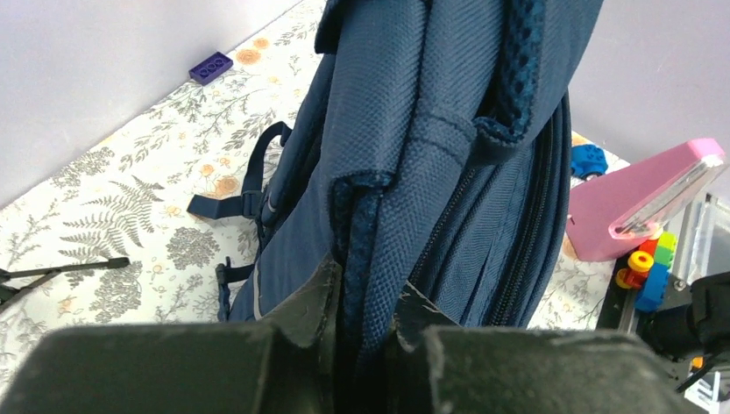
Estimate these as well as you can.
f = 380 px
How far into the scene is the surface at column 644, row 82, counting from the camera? Roughly 59.7cm.
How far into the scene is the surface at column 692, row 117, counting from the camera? Roughly 59.5cm.
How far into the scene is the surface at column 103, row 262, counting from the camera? Roughly 43.7cm.
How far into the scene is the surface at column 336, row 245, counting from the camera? Roughly 9.7cm.
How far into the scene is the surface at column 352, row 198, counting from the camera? Roughly 8.8cm.
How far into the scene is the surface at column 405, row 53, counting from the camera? Roughly 8.4cm.
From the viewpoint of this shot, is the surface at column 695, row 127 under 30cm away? No.
